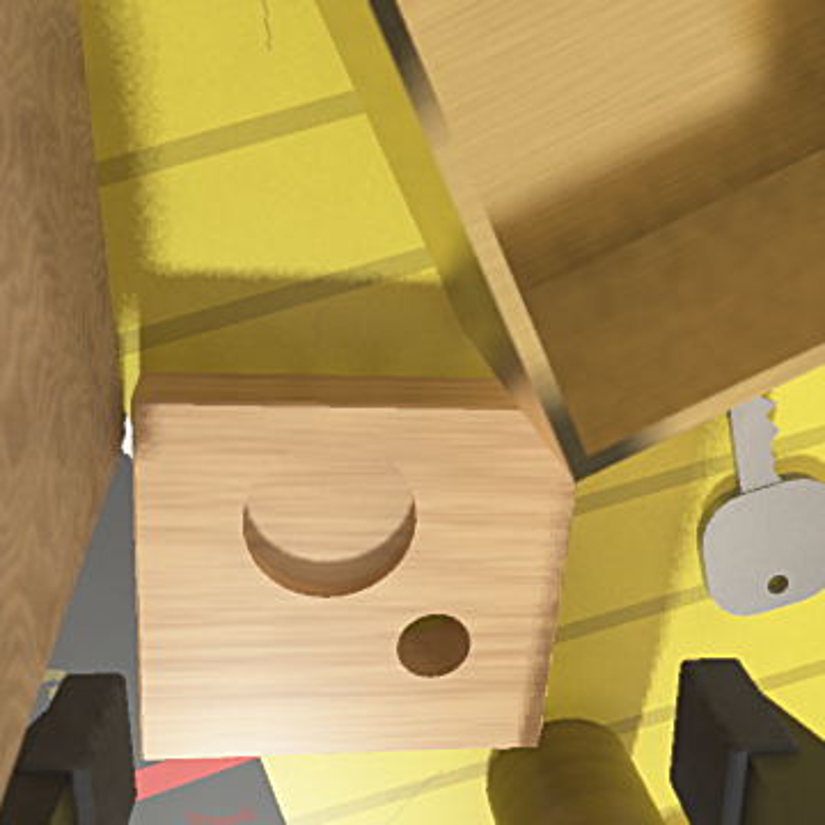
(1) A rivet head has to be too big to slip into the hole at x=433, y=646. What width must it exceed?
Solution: Roughly 1.2 cm
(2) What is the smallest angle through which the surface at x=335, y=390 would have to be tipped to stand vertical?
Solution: Roughly 0 degrees
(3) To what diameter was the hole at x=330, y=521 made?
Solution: Roughly 2.7 cm
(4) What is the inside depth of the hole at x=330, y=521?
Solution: Roughly 0.4 cm
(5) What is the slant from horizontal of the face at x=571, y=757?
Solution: Roughly 90 degrees
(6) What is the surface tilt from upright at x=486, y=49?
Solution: Roughly 90 degrees
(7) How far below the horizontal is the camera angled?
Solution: Roughly 68 degrees
